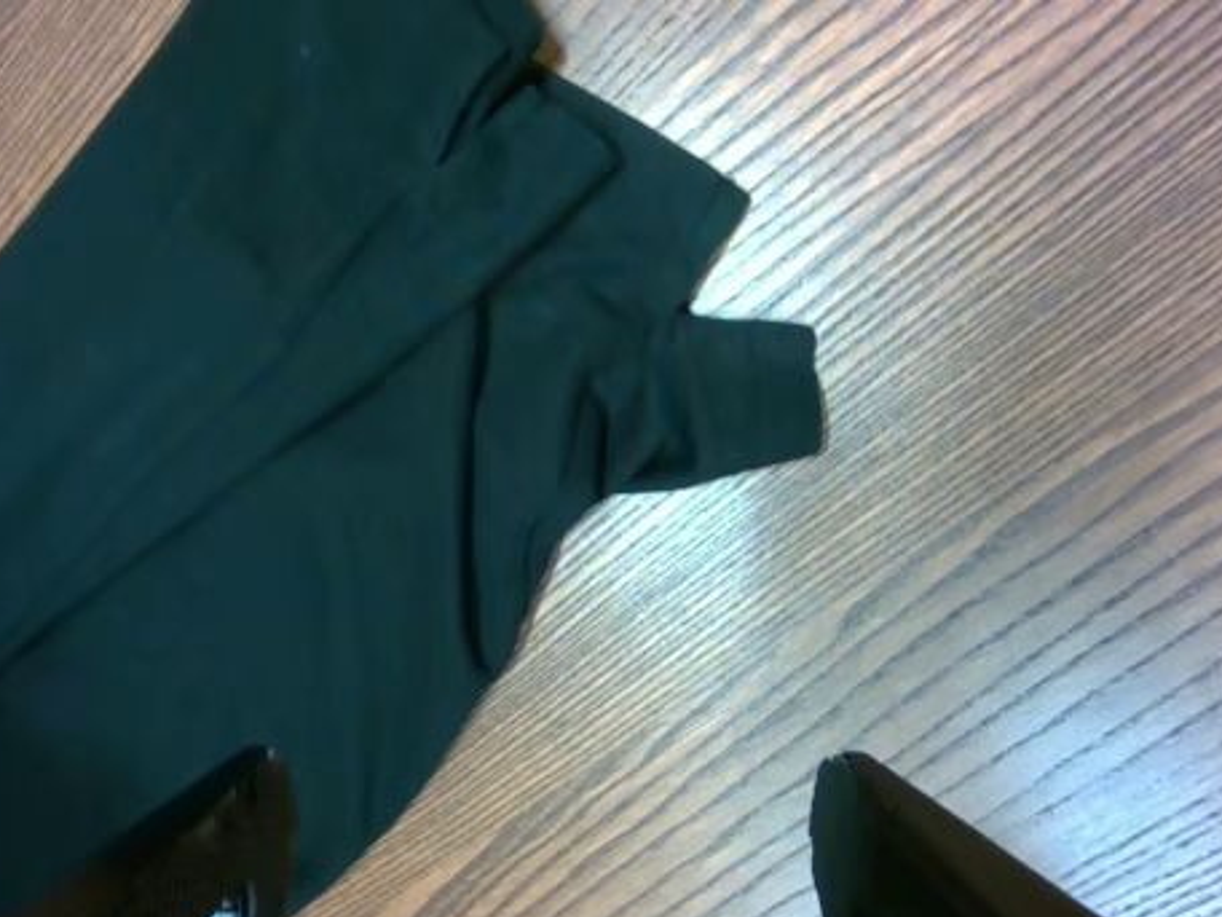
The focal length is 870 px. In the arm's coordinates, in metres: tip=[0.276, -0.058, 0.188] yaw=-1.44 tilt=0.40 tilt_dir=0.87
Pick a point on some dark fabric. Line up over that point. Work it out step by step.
Dark fabric: pixel (322, 349)
Spot straight below the gripper: (717, 505)
Gap right in the image ≈ -0.143 m
Gap up in the image ≈ 0.049 m
Image right, in the arm's axes = (cos(yaw), sin(yaw)) = (cos(-1.44), sin(-1.44)) = (0.130, -0.991)
Image up, in the arm's axes = (-sin(yaw), cos(yaw)) = (0.991, 0.130)
Move = gap right × image right + gap up × image up = -0.143 × (0.130, -0.991) + 0.049 × (0.991, 0.130) = (0.030, 0.148) m
New position = tip + move = (0.276, -0.058) + (0.030, 0.148) = (0.306, 0.090) m
Length of the move = √(0.030² + 0.148²) = 0.151 m
Lined up to begin with (within 0.02 m)? 0.151 ≥ 0.02, so no
